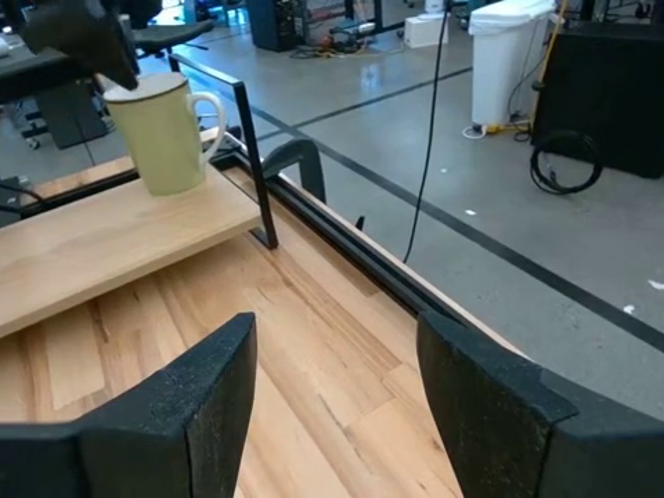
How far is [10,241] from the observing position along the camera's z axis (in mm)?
468

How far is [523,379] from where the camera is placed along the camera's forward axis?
0.237 ft

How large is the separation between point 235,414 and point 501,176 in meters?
2.30

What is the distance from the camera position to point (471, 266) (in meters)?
1.68

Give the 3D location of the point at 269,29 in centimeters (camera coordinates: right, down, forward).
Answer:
(-64.5, -223.1, 452.5)

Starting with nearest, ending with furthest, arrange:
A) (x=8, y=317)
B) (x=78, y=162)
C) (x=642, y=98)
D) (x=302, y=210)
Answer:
(x=8, y=317), (x=302, y=210), (x=642, y=98), (x=78, y=162)

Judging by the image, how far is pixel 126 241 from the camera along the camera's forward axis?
450mm

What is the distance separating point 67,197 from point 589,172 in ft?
7.21

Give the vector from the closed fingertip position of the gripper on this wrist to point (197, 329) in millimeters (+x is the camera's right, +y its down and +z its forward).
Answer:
(-127, 55, 294)

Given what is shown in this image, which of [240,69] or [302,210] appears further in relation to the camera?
[240,69]

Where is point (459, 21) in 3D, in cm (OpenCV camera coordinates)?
(117.4, -210.3, 422.7)

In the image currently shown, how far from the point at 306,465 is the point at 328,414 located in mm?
41

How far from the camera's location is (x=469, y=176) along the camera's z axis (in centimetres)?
222.7

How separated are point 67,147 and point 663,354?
3378 millimetres

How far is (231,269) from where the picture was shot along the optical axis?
473mm

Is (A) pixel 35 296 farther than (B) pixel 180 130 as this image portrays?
No

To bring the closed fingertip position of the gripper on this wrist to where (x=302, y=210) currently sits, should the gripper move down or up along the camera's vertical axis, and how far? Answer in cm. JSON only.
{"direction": "up", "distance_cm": 6.4}

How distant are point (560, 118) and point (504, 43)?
0.54 meters

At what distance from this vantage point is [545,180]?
2076 mm

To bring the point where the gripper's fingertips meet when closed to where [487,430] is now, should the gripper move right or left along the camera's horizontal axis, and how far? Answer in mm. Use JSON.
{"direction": "right", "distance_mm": 23}

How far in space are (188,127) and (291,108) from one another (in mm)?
2894

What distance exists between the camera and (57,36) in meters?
0.32

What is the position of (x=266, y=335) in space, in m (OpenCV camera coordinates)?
(-0.058, 0.076, 0.393)

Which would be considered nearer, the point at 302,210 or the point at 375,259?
the point at 375,259

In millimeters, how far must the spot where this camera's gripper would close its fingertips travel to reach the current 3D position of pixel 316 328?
290

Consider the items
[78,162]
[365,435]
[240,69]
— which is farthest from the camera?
[240,69]

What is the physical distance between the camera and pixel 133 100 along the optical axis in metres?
0.44
